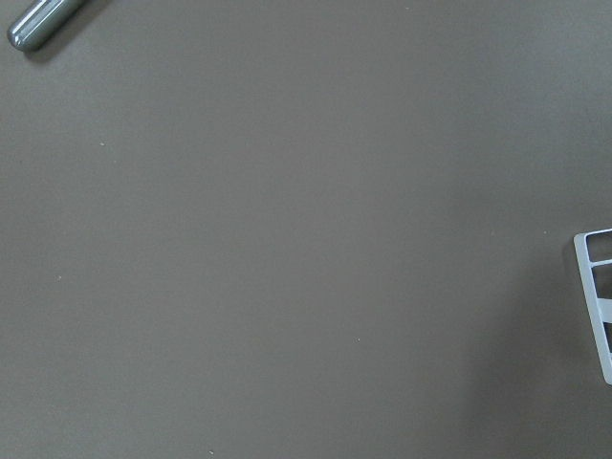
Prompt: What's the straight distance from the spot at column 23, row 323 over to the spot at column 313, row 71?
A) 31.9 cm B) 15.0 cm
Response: A) 31.9 cm

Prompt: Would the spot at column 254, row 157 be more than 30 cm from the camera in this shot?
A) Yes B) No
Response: A) Yes

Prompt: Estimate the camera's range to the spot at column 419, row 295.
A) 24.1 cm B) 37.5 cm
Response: B) 37.5 cm

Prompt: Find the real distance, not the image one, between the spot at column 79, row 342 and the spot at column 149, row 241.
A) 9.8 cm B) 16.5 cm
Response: A) 9.8 cm

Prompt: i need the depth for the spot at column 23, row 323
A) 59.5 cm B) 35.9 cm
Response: B) 35.9 cm

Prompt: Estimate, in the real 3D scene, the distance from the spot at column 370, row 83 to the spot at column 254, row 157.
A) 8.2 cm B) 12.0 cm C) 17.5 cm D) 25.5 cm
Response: B) 12.0 cm

